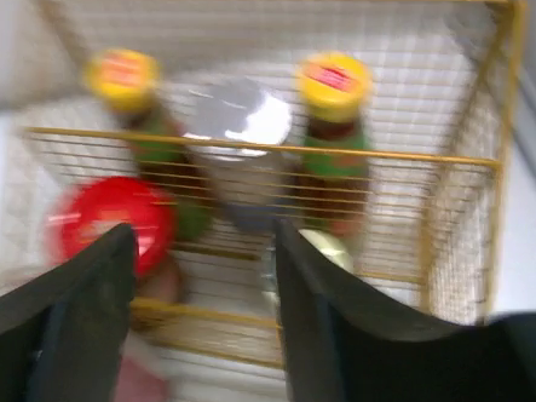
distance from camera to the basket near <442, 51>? It's 50.3 cm away.
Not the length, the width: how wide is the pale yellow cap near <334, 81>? roughly 3.2 cm
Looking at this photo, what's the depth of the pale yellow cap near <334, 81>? That's 21.5 cm.
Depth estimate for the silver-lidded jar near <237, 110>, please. Roughly 26.3 cm from the viewpoint.
